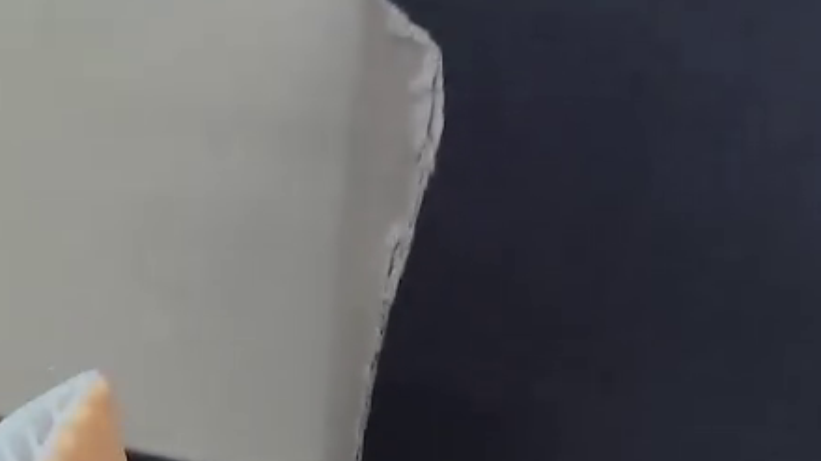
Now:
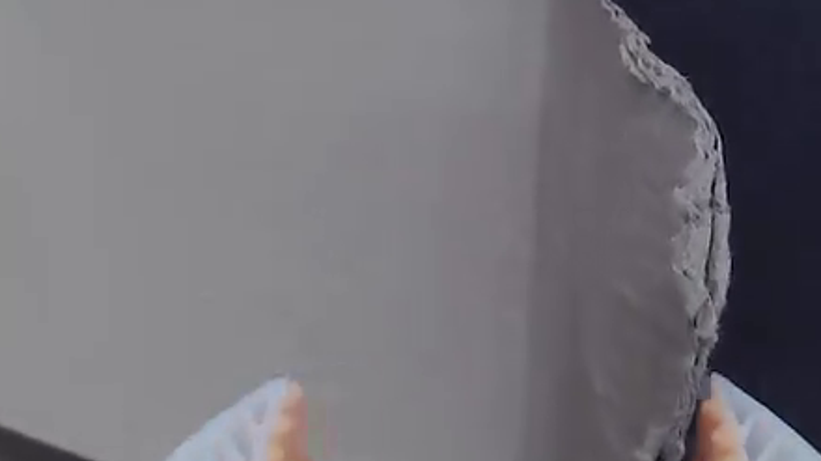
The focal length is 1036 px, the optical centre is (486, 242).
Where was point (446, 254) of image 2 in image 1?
[273, 225]
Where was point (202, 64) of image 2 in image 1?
[99, 85]
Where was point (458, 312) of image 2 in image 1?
[280, 270]
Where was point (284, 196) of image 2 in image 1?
[154, 185]
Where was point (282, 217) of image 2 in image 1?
[152, 201]
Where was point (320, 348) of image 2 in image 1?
[174, 304]
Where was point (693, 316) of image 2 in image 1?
[416, 157]
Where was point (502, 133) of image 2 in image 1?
[318, 132]
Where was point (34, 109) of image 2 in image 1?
out of view
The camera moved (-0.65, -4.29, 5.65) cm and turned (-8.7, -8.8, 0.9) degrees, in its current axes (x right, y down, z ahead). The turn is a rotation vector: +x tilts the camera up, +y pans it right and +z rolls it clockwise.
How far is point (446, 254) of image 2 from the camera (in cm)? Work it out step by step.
Same point in image 1: (273, 225)
Lens distortion: small
Without the rotation = (273, 225) rotated by (8.7, 8.8, -0.9) degrees = (432, 70)
Shift in y = 70 - 254 = -184 px
Pixels from centre = 70 - 242 = -172 px
Depth = (focal length · move down - pixels from centre · move ahead) / shift = (1036 · (-4.29) - (-172) · 5.65) / (-184) = (-4444.44 - (-971.8)) / (-184) = -3472.64 / (-184) = 18.9 cm
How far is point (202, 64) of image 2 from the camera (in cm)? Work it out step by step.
Same point in image 1: (99, 85)
Lens distortion: too large to triangulate
Depth ≈ 19.9 cm
